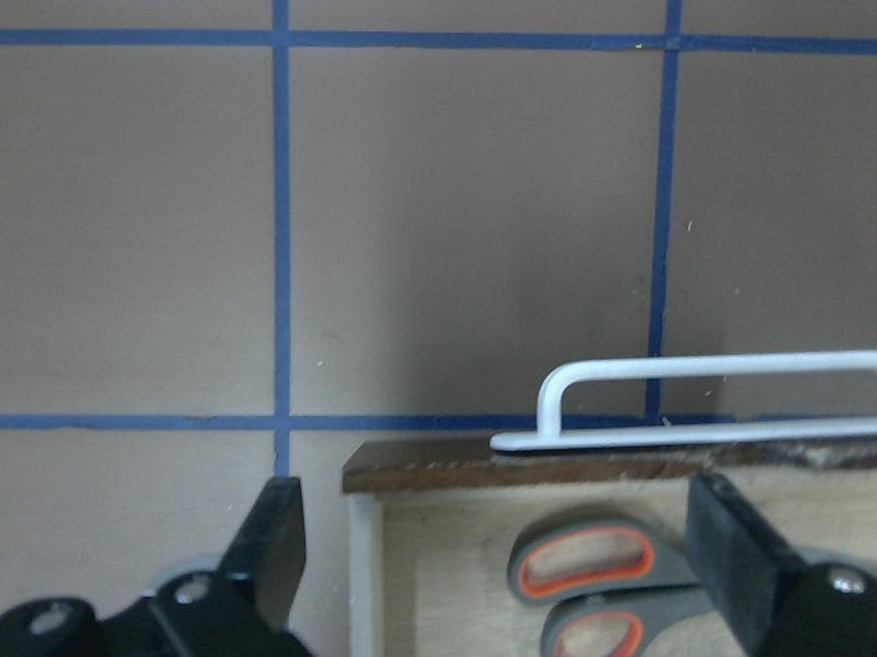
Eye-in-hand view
how much distance between gripper fingers and the scissors at (622, 585)
I need it in cm.
17.4 cm

